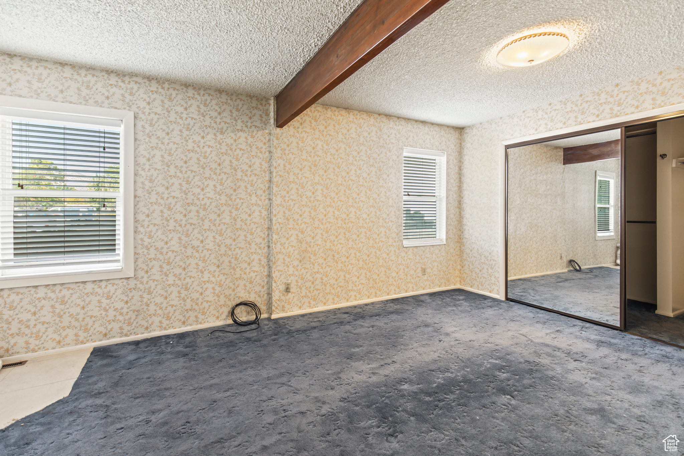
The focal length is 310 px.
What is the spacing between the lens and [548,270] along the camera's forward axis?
3.84m

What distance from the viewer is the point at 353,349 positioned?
106 inches

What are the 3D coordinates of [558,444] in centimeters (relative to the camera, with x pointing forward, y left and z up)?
(159, -112, -112)

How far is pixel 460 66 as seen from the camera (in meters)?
2.70

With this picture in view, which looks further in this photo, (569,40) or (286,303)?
(286,303)

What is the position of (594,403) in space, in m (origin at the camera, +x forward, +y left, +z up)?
(1.92, -1.58, -1.10)

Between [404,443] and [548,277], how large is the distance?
3.21 m

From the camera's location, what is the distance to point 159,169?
296 cm

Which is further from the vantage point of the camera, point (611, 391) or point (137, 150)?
point (137, 150)

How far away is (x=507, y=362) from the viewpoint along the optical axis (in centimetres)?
244

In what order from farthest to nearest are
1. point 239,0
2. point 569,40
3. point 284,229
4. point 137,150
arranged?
point 284,229 → point 137,150 → point 569,40 → point 239,0

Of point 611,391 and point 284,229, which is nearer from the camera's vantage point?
point 611,391

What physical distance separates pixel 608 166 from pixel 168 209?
14.8ft

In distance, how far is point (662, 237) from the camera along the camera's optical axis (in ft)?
10.7

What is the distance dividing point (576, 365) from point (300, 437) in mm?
2186

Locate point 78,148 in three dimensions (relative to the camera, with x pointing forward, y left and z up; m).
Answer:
(2.74, 2.34, 0.71)

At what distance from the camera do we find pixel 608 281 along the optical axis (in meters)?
3.23

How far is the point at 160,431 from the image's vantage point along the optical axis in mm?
1688

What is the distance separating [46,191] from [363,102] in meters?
3.15

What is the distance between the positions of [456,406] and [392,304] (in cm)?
210

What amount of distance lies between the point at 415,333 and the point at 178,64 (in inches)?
129

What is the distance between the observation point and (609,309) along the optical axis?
322 cm

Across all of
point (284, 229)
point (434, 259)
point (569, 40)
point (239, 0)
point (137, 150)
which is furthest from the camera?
point (434, 259)
